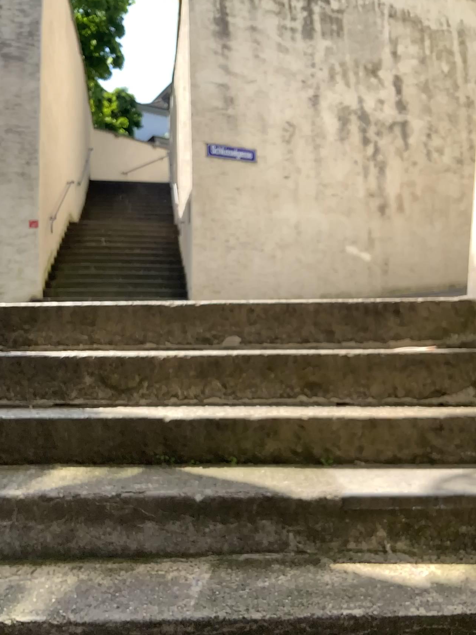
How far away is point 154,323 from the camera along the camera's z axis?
2333mm

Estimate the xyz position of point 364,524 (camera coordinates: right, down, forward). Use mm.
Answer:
(310, 509, 1469)

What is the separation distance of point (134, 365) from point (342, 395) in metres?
0.71

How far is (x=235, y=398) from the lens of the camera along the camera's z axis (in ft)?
6.66

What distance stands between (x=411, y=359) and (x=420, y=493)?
0.64 metres

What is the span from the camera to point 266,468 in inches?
67.1

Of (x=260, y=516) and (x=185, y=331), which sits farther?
(x=185, y=331)

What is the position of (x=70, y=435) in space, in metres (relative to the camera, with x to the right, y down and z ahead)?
(-0.49, 0.35, 1.78)

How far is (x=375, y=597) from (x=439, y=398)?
92 centimetres

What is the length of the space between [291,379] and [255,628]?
3.17ft

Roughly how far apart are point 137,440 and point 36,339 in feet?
2.56

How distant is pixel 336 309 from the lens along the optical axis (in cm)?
229

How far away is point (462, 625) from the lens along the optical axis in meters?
1.17

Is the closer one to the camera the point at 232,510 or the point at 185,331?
the point at 232,510

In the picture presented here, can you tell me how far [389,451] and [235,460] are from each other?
1.47 feet

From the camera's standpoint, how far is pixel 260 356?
2065 mm

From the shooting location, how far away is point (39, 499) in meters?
1.48

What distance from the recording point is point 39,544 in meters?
1.49

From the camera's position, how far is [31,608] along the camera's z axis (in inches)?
48.6

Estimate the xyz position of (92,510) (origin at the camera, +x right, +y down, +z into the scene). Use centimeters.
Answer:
(-36, 47, 148)
